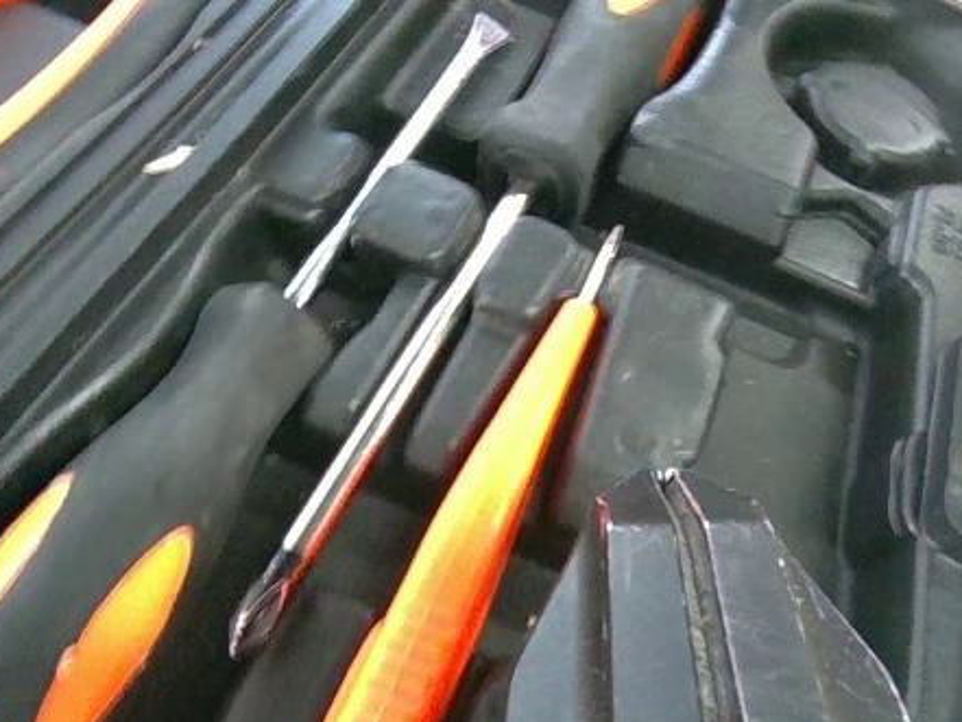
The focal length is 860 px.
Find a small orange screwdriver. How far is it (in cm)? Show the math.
Position in the image: (433, 683)
Edge pixels: (376, 625), (466, 669)
Apparent span = sqrt((466 - 376)^2 + (669 - 625)^2) = 100 px
Real span ≈ 1.3 cm
Distance = focal length * real span / apparent span = 860 * 1.3 / 100 = 11.2 cm
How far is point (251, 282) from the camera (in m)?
0.137
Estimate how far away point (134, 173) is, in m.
0.126
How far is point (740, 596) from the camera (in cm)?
6.9
